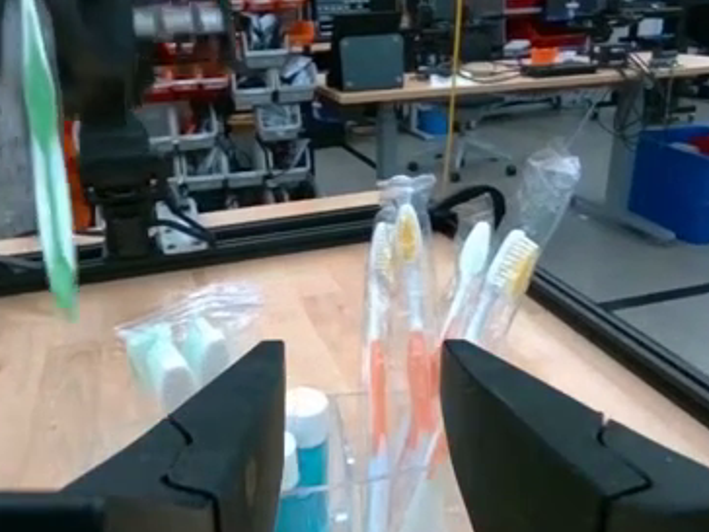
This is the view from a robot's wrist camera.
Query: Depth of the white cap near 308,419 from the viewer?
Result: 30.1 cm
Query: Do you know how far the fingertips are from the toothbrush near 382,234?
Result: 23.8 cm
Query: Estimate the left/right move needed to align the gripper with the white cap near 308,419.
Result: left 0.8 cm
Query: Need the vertical delta between the gripper's pointing axis and the white cap near 308,419 in end-effector coordinates.
Result: down 12.3 cm
